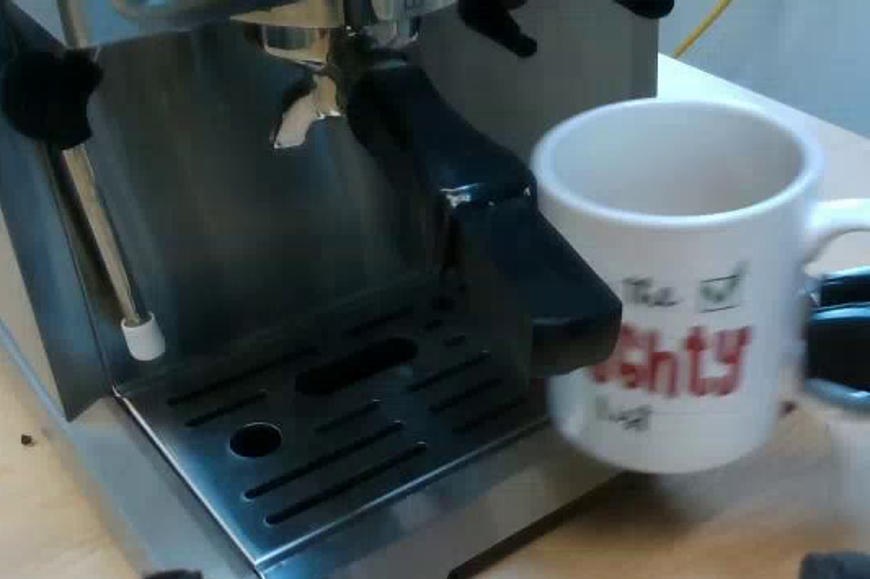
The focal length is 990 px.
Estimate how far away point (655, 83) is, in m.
0.493
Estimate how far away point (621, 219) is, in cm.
26.7
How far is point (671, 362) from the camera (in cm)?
29.3
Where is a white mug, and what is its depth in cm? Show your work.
Pixel: (688, 203)
Opposite edges: (735, 104), (760, 446)
Span in the image = √((760 - 735)² + (446 - 104)²) = 343 px
Actual span ≈ 10.8 cm
Distance from the camera = focal length × actual span / span in the image = 990 × 10.8 / 343 = 31.2 cm
